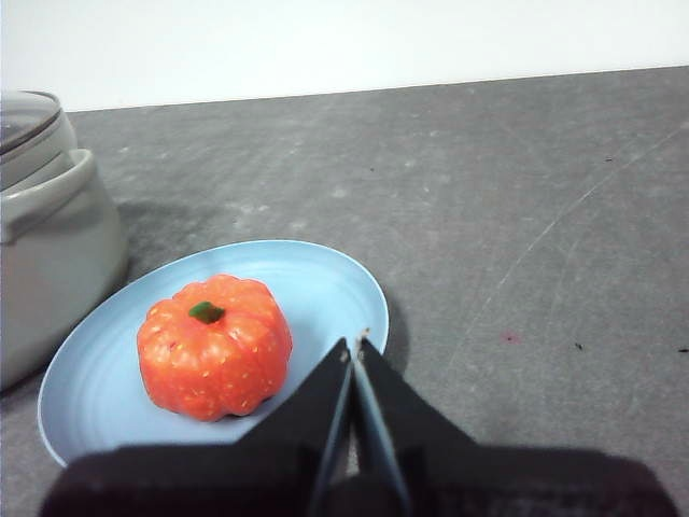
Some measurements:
What distance is the surface at column 172, row 372 from the camera at?

23.4cm

I need to know: is the surface at column 299, row 358 nearer the camera than the surface at column 349, row 437 is? Yes or no?

no

checking depth order, the surface at column 318, row 274 or the surface at column 608, row 183 nearer the camera?

the surface at column 318, row 274

I'd like the distance from the camera to the surface at column 544, row 143.

49.3cm

